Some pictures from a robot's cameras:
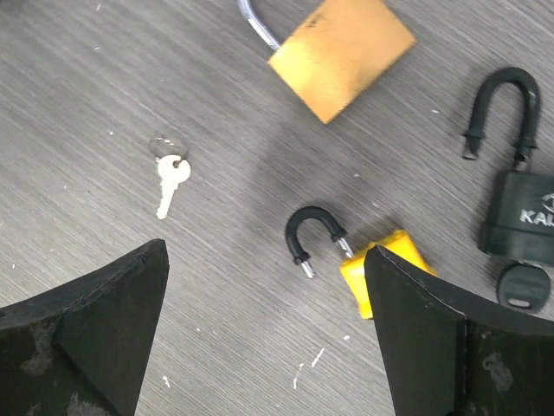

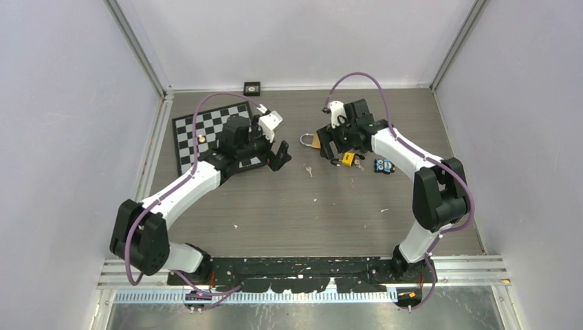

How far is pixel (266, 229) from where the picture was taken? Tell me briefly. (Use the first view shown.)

0.246 m, roughly.

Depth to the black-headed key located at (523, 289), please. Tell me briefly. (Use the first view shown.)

Maybe 0.212 m.

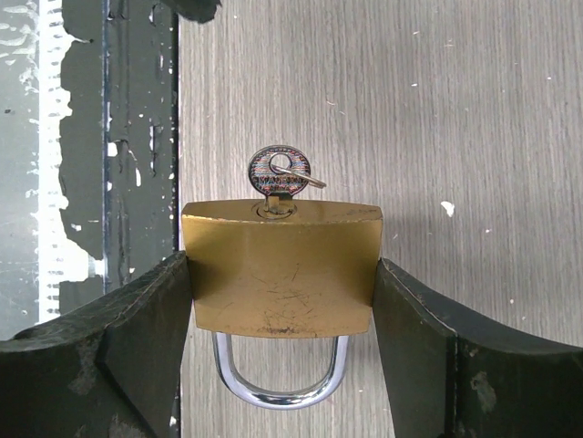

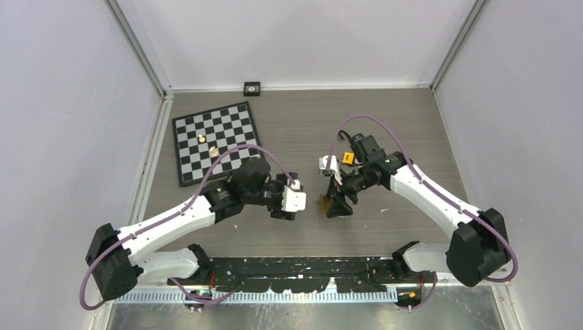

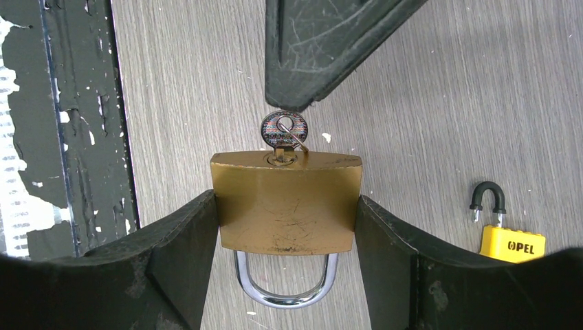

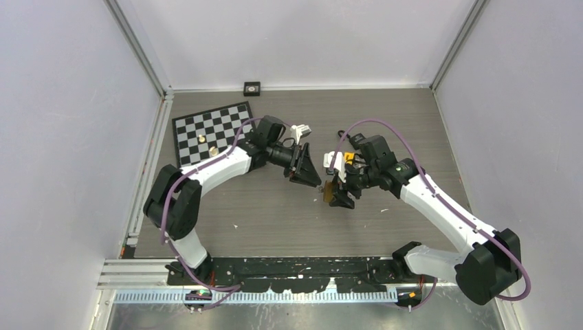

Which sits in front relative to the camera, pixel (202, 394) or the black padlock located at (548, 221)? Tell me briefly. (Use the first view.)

The black padlock located at (548, 221) is the nearer one.

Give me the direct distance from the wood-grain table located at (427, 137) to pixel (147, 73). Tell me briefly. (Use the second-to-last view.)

Around 0.278 m, point to point.

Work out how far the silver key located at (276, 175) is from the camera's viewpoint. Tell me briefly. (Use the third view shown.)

It's about 0.126 m away.

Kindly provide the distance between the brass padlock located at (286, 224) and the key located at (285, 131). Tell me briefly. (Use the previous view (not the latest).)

That's roughly 0.043 m.

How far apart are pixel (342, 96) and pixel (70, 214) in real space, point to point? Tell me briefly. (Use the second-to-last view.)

The distance is about 0.287 m.

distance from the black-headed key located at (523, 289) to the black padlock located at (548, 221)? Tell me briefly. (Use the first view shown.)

Looks like 0.042 m.

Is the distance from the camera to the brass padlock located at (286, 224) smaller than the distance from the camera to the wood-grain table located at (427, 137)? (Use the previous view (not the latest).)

Yep.

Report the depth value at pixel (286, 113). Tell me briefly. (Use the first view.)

The depth is 0.232 m.

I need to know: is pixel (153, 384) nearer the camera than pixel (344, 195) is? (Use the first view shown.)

Nope.

